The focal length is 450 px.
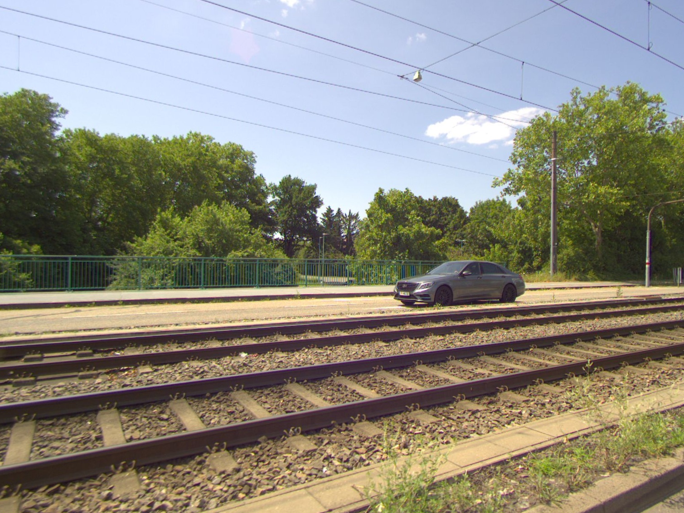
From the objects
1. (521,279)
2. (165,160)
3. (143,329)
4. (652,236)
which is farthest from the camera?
(165,160)

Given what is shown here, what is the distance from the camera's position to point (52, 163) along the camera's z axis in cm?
4357

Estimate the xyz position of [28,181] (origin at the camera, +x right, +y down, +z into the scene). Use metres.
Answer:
(-31.06, -7.15, 44.55)

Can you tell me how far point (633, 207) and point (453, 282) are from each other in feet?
105

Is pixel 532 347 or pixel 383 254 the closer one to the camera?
pixel 532 347

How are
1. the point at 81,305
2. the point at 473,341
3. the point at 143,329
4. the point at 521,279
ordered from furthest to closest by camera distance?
the point at 521,279
the point at 81,305
the point at 143,329
the point at 473,341

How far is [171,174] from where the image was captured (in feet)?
209

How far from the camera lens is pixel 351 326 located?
9221 mm

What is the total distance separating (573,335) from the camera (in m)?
8.43

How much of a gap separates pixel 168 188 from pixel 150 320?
224 feet

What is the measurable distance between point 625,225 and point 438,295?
3210cm

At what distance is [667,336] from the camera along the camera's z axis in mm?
8730

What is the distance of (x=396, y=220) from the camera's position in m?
27.9

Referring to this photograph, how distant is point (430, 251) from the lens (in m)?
28.7

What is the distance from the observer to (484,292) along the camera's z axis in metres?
15.3

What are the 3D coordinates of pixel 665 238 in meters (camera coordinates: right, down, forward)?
(31.03, -1.65, 42.45)

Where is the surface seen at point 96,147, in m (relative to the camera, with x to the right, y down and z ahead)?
(-30.18, -12.91, 55.26)

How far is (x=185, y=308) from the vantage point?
1212 cm

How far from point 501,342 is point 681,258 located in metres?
47.5

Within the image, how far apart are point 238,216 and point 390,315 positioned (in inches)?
1472

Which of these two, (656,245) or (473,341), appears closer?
(473,341)

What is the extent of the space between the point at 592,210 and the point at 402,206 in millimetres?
17040

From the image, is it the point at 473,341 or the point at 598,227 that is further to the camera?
the point at 598,227
